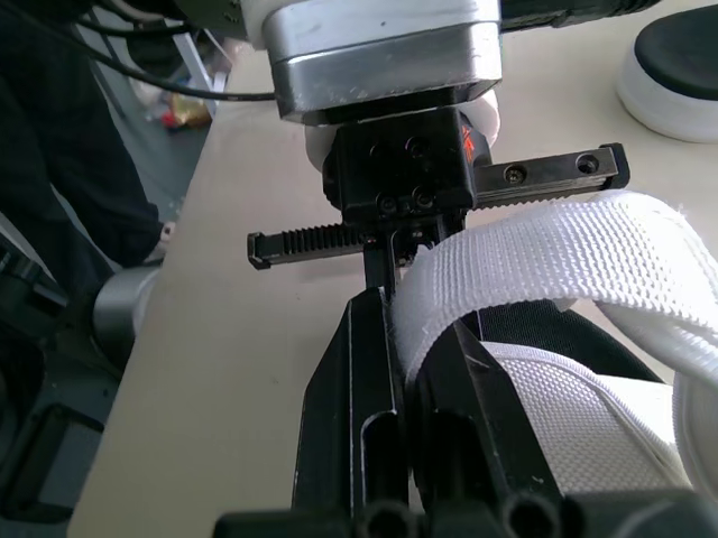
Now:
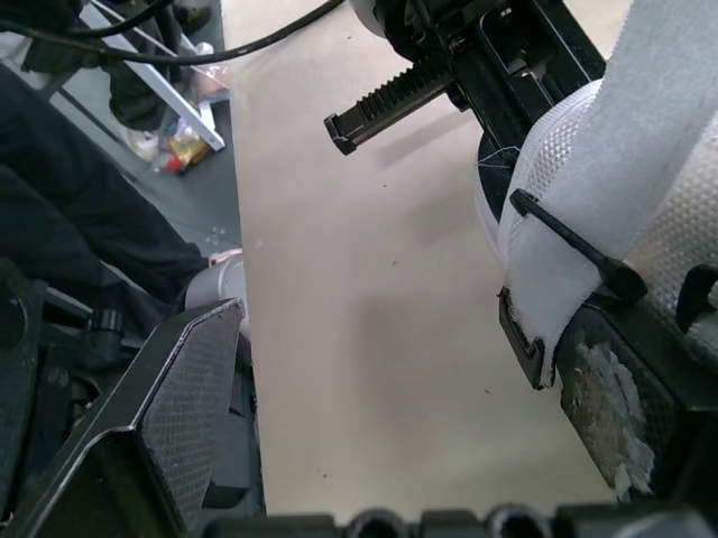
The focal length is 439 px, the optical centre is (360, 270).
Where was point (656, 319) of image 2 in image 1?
on the gripper
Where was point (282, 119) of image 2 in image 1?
[241, 179]
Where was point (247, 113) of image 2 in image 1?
[214, 156]
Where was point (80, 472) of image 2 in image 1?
on the gripper
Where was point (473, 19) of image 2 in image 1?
[386, 230]
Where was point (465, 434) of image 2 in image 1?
out of view
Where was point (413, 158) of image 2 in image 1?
[330, 282]
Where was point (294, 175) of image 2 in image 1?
[225, 243]
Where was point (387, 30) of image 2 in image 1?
[321, 197]
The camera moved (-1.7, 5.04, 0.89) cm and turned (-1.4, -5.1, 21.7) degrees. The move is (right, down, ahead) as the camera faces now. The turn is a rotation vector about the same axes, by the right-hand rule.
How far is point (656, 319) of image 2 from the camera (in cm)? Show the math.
In image 1: it moves with the camera, so can't triangulate
Estimated depth: about 6.5 cm
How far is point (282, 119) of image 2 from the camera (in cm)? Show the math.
In image 1: (241, 179)
Lens distortion: small
With the camera's turn undone = (241, 179) rotated by (1.4, 5.1, -21.7) degrees = (254, 213)
Shift in y = 213 - 119 = 94 px
Pixels from centre = 213 - 270 = -57 px
Depth = (focal length * move down - pixels from centre * move ahead) / shift = (439 * 5.04 - (-57) * 0.89) / 94 = (2212.56 - (-50.73)) / 94 = 2263.29 / 94 = 24.1 cm
